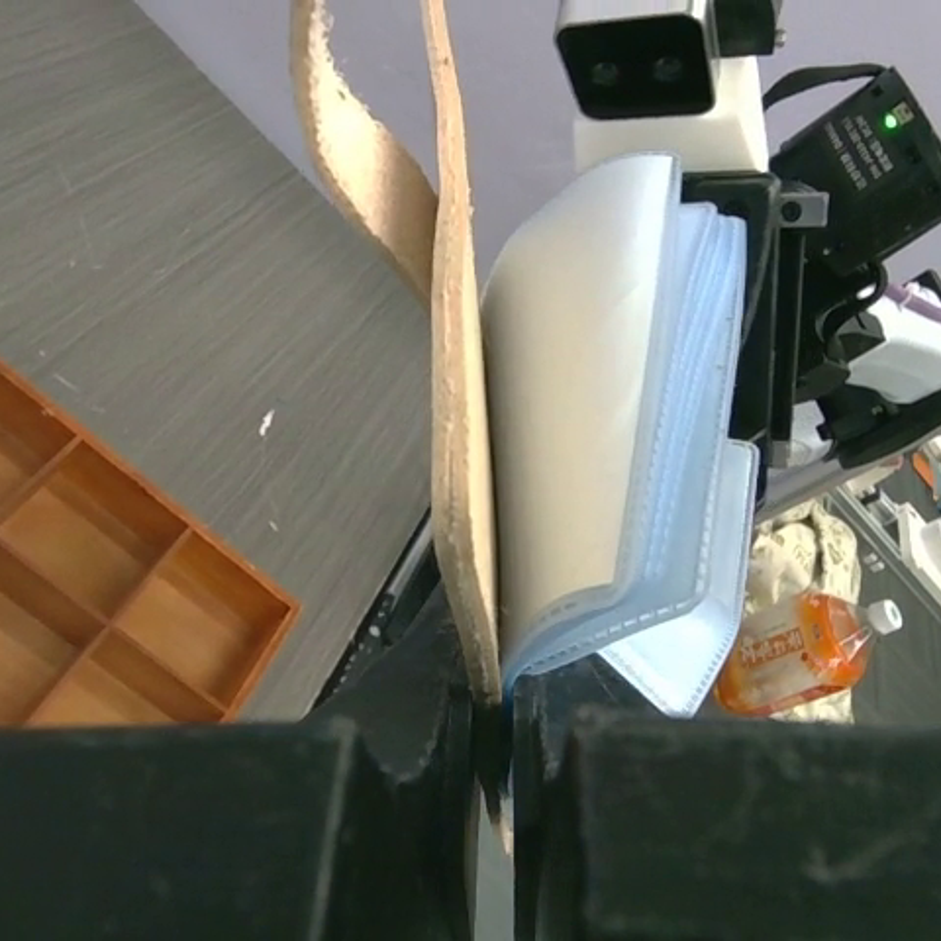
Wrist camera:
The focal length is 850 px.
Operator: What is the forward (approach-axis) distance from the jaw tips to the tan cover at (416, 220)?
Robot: Approximately 0.8 cm
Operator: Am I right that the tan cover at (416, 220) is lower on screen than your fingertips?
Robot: No
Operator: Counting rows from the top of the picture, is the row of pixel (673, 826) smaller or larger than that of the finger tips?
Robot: Larger
